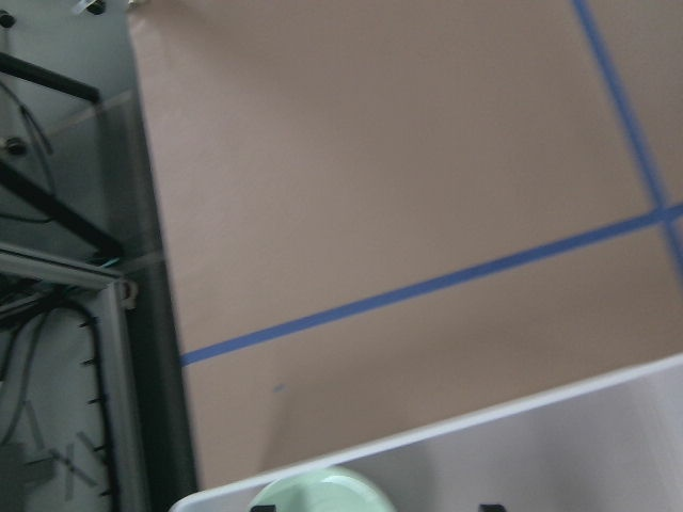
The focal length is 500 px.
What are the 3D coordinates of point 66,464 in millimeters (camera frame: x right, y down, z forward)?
(-667, 498, 1197)

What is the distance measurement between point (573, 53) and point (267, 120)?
0.891ft

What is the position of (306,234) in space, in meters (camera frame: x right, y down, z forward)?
(-0.031, -0.022, 0.433)

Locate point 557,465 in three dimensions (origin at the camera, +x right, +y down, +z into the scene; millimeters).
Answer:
(155, 149, 356)

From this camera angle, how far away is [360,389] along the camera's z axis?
39.7cm

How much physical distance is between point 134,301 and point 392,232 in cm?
112.3

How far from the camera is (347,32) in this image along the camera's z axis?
46.4 cm

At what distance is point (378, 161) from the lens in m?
0.432

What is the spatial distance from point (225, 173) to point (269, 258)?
0.310ft

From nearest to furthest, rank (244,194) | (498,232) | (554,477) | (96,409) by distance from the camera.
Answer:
(554,477) → (498,232) → (244,194) → (96,409)

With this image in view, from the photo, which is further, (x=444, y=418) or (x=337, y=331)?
(x=337, y=331)

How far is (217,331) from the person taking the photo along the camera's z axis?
43.1 cm

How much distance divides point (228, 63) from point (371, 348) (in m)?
0.307

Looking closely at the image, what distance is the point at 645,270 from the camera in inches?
14.62

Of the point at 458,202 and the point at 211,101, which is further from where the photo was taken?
the point at 211,101

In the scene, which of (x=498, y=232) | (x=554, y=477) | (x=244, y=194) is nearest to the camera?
(x=554, y=477)

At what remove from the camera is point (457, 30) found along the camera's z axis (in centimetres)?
44.1

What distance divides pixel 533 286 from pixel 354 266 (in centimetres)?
14.2

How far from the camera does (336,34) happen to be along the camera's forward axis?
466 millimetres

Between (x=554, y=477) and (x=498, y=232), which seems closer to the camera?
(x=554, y=477)

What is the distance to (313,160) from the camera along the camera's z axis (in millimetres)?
445

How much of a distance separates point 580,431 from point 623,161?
0.689 feet

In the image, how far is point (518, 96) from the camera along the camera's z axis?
41.8 centimetres
